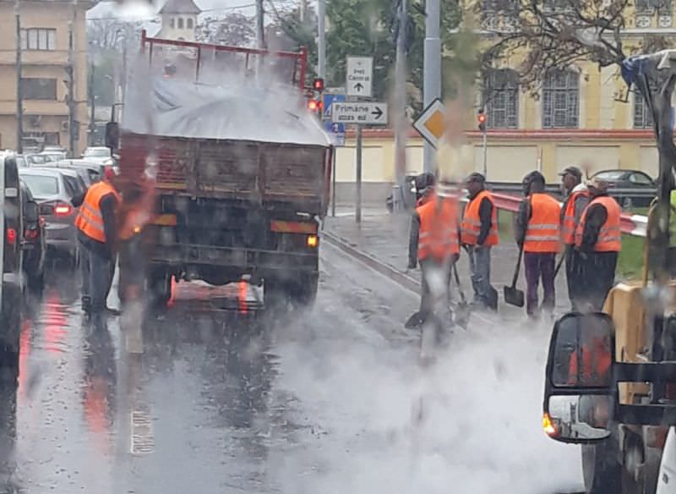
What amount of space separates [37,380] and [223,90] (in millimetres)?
7094

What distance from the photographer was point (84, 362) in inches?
477

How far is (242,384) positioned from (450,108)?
10319 mm

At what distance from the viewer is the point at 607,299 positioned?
6.20 m

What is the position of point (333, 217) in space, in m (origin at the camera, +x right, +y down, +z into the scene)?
(-0.12, -0.74, 36.91)

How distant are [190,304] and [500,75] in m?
15.4

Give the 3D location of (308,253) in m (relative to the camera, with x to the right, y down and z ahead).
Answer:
(-0.33, 0.07, 15.99)

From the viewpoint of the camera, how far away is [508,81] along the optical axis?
31172 millimetres

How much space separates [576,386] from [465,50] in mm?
15775

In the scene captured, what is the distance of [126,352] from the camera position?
12.8m

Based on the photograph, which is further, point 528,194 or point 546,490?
point 528,194

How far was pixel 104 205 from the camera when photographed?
554 inches

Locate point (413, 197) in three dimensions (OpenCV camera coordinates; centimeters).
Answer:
(150, -98, 2872)

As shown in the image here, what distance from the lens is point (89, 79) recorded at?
2426 inches

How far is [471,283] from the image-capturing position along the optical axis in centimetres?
1725

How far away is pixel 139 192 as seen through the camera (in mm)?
15617

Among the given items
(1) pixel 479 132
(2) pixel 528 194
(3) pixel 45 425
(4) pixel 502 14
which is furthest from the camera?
(1) pixel 479 132

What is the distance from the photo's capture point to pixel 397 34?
2816 centimetres

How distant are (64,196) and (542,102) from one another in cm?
2696

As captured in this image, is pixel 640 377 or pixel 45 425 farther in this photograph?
pixel 45 425

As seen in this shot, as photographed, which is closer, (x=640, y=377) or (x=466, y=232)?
(x=640, y=377)

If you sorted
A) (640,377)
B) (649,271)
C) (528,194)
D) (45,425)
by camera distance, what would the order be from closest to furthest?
(640,377) < (649,271) < (45,425) < (528,194)

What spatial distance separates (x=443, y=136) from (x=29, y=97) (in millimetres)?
51773
